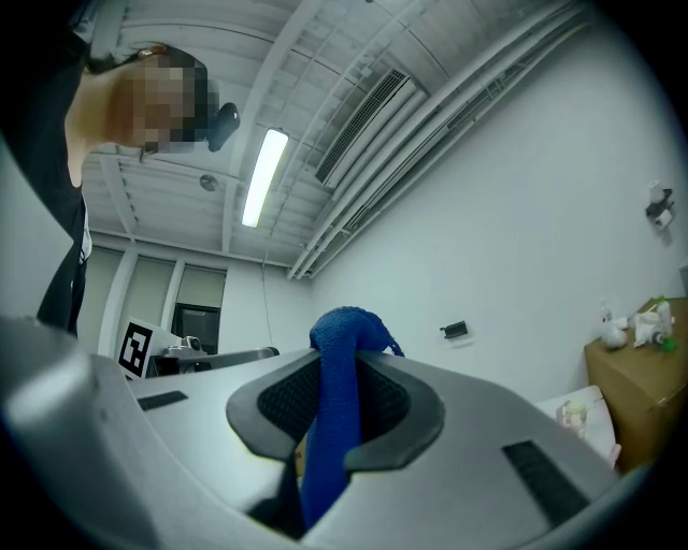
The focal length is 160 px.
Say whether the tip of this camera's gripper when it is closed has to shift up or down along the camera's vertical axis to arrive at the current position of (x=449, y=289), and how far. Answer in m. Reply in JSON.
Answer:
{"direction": "down", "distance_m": 0.104}

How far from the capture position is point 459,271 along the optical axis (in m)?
1.09

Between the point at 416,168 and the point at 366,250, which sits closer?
the point at 416,168

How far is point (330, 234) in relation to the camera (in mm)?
2143

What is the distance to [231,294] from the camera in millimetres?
2249

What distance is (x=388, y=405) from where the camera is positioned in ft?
0.22

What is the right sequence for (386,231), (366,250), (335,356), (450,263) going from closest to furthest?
(335,356)
(450,263)
(386,231)
(366,250)

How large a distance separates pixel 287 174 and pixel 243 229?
3.736 ft

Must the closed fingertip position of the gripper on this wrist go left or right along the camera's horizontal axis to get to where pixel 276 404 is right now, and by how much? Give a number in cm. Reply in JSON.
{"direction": "left", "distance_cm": 2.3}

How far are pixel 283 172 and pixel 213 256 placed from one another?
1.98 meters

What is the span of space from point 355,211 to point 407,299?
1134mm

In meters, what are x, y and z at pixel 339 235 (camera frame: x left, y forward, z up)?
(0.041, 2.588, 0.547)

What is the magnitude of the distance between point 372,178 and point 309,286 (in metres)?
2.28

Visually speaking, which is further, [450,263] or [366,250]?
[366,250]

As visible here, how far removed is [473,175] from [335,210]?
140.4 centimetres

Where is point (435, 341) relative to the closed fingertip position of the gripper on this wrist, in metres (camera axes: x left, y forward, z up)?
(-0.763, 1.028, -0.522)

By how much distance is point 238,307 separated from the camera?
2219 millimetres

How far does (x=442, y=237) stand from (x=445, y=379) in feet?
4.83

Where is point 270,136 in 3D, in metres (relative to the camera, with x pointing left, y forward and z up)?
(0.567, 1.016, 1.057)

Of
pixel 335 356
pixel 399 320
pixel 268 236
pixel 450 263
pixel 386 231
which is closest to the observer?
pixel 335 356

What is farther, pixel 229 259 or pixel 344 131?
pixel 229 259

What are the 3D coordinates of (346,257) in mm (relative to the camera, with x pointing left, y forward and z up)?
(-73, 2389, 182)

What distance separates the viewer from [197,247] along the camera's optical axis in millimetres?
2059

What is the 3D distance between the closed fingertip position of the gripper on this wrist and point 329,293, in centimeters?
252.5

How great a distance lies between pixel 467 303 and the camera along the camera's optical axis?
1.00 metres

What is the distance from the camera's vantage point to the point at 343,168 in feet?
4.85

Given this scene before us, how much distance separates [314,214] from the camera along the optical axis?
224.4 centimetres
